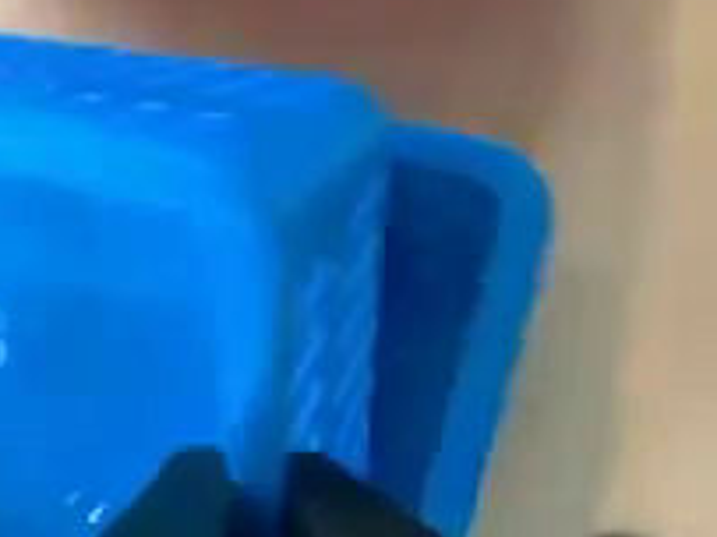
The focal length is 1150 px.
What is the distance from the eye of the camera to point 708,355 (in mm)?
335

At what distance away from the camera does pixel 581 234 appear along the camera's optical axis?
34.7 cm

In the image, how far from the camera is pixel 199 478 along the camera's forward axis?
96 millimetres

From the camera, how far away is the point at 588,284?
346 mm

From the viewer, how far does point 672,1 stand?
341mm

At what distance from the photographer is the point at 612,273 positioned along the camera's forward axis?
0.34 meters

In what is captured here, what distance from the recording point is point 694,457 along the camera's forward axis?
336mm

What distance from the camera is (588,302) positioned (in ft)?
1.14

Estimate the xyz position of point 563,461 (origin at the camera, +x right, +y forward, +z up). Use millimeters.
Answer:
(58, 347, -57)

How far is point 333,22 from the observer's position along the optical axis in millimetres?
372
